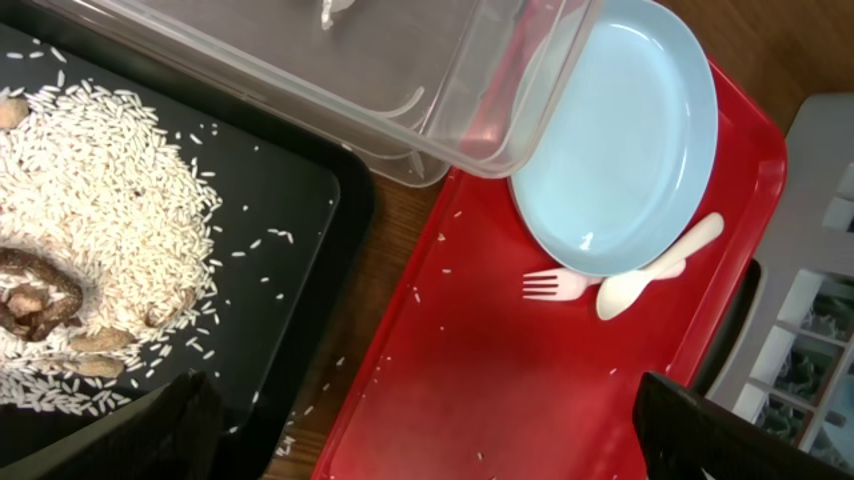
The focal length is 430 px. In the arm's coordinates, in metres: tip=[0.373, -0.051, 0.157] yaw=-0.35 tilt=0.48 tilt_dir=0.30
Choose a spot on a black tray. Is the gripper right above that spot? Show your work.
Black tray: pixel (295, 228)
Where the gripper would land: (313, 252)
Gap right in the picture ≈ -0.010 m
Gap up in the picture ≈ 0.015 m
Picture right, in the arm's axes = (cos(yaw), sin(yaw)) = (cos(-0.35), sin(-0.35)) = (0.939, -0.343)
Picture up, in the arm's axes = (-sin(yaw), cos(yaw)) = (0.343, 0.939)
Move = gap right × picture right + gap up × picture up = -0.010 × (0.939, -0.343) + 0.015 × (0.343, 0.939) = (-0.004, 0.018) m
Goal = tip + move = (0.373, -0.051) + (-0.004, 0.018) = (0.369, -0.033) m
Distance to move = √((-0.004)² + 0.018²) = 0.018 m
Lined up (within 0.02 m)? 0.018 < 0.02, so yes
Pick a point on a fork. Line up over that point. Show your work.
Fork: pixel (550, 283)
Where the gripper would land: (313, 252)
Gap right in the picture ≈ 0.164 m
Gap up in the picture ≈ -0.033 m
Picture right, in the arm's axes = (cos(yaw), sin(yaw)) = (cos(-0.35), sin(-0.35)) = (0.939, -0.343)
Picture up, in the arm's axes = (-sin(yaw), cos(yaw)) = (0.343, 0.939)
Move = gap right × picture right + gap up × picture up = 0.164 × (0.939, -0.343) + (-0.033) × (0.343, 0.939) = (0.143, -0.087) m
Goal = tip + move = (0.373, -0.051) + (0.143, -0.087) = (0.516, -0.138) m
Distance to move = √(0.143² + (-0.087)²) = 0.167 m
Lined up to begin with (within 0.02 m)? 0.167 ≥ 0.02, so no
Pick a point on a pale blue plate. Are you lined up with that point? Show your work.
Pale blue plate: pixel (627, 147)
Where the gripper would land: (313, 252)
Gap right in the picture ≈ 0.228 m
Gap up in the picture ≈ 0.065 m
Picture right, in the arm's axes = (cos(yaw), sin(yaw)) = (cos(-0.35), sin(-0.35)) = (0.939, -0.343)
Picture up, in the arm's axes = (-sin(yaw), cos(yaw)) = (0.343, 0.939)
Move = gap right × picture right + gap up × picture up = 0.228 × (0.939, -0.343) + 0.065 × (0.343, 0.939) = (0.236, -0.017) m
Goal = tip + move = (0.373, -0.051) + (0.236, -0.017) = (0.609, -0.068) m
Distance to move = √(0.236² + (-0.017)²) = 0.237 m
Lined up (within 0.02 m)? 0.237 ≥ 0.02, so no
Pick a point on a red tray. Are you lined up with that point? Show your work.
Red tray: pixel (535, 387)
Where the gripper would land: (313, 252)
Gap right in the picture ≈ 0.162 m
Gap up in the picture ≈ -0.117 m
Picture right, in the arm's axes = (cos(yaw), sin(yaw)) = (cos(-0.35), sin(-0.35)) = (0.939, -0.343)
Picture up, in the arm's axes = (-sin(yaw), cos(yaw)) = (0.343, 0.939)
Move = gap right × picture right + gap up × picture up = 0.162 × (0.939, -0.343) + (-0.117) × (0.343, 0.939) = (0.112, -0.165) m
Goal = tip + move = (0.373, -0.051) + (0.112, -0.165) = (0.485, -0.216) m
Distance to move = √(0.112² + (-0.165)²) = 0.199 m
Lined up (within 0.02 m)? 0.199 ≥ 0.02, so no
